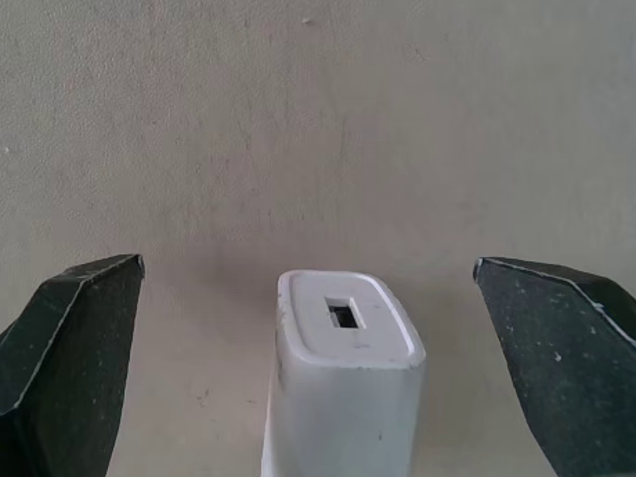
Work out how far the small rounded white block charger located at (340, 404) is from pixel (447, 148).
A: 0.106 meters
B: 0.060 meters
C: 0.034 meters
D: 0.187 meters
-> B
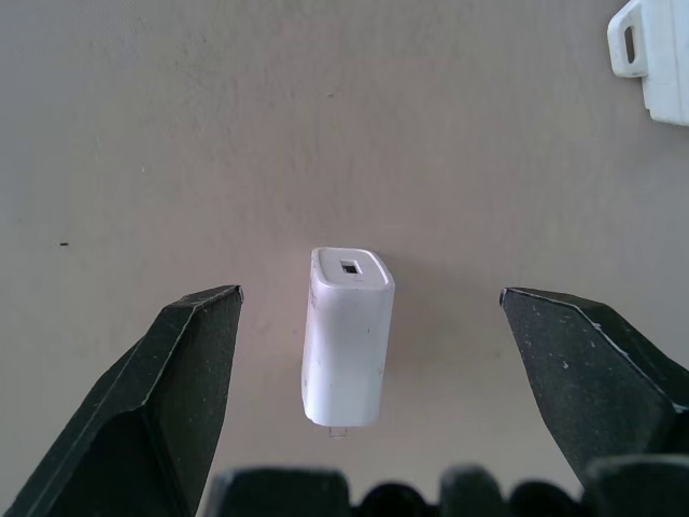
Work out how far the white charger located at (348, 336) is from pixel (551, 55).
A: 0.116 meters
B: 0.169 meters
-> A
